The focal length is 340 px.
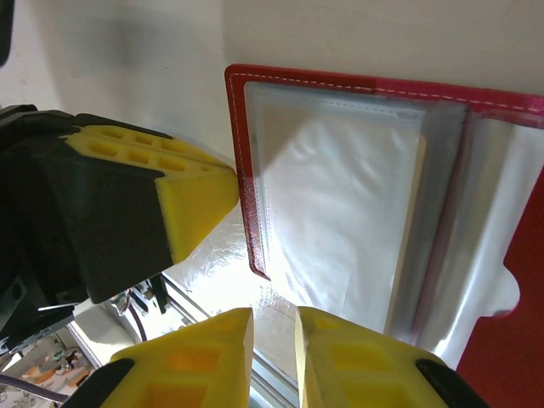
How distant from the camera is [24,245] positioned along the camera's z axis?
0.372ft

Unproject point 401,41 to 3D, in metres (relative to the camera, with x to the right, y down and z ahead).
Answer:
(0.033, -0.041, 0.083)

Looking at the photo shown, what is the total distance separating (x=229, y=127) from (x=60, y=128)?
0.064 meters

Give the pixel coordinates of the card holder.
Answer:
(365, 212)

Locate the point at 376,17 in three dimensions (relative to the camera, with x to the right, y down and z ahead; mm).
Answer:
(27, -48, 84)

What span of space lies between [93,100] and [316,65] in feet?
0.648

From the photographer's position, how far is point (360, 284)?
11.7 centimetres

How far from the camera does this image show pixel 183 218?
0.390ft

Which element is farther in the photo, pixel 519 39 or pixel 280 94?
pixel 280 94

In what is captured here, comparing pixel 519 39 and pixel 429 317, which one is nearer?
pixel 519 39

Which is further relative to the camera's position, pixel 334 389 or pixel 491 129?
pixel 491 129

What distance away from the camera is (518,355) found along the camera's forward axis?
9.3 cm

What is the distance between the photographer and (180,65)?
0.149 metres

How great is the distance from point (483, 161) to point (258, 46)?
7.8cm

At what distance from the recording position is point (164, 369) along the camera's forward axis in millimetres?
62

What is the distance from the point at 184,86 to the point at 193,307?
0.209 meters

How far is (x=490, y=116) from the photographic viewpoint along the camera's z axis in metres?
0.074

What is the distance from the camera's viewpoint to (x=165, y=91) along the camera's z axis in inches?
6.60
